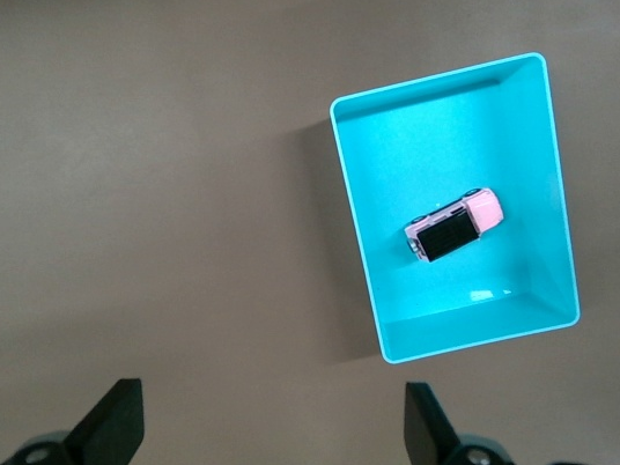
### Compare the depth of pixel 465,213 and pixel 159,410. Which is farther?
Pixel 159,410

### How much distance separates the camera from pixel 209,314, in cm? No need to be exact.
63 centimetres

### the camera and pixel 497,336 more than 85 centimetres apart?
No

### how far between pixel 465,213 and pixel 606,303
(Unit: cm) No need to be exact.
26 centimetres

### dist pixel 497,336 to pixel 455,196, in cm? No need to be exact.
19 centimetres

